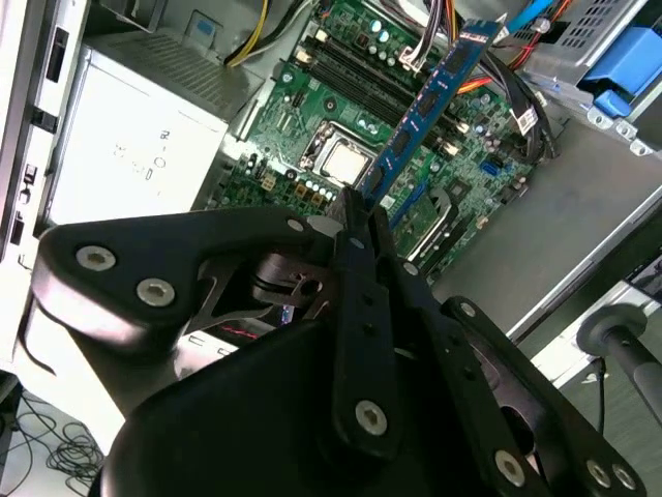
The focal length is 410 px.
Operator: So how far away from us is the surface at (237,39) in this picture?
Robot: 0.340 m.
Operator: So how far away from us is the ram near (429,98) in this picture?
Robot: 0.154 m.
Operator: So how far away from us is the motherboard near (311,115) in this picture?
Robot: 0.363 m.
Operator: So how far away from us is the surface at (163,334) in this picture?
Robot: 0.069 m.
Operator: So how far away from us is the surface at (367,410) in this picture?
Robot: 0.066 m.
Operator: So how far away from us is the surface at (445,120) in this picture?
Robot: 0.354 m.
